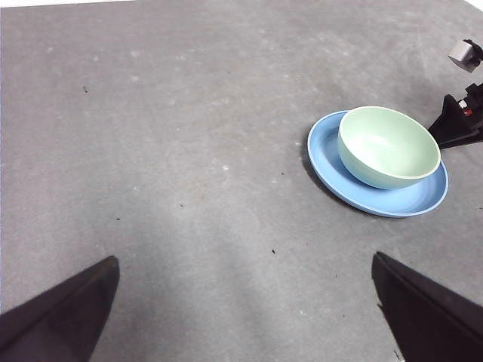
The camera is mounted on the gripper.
<question>What's the minimum gripper opening that fits around the bowl located at x=389, y=146 in millimetres?</question>
<answer>approx. 132 mm</answer>
<question>Tell me the distance from the viewpoint to the bowl located at x=389, y=146. I need it in millimetres.</question>
<answer>approx. 519 mm</answer>
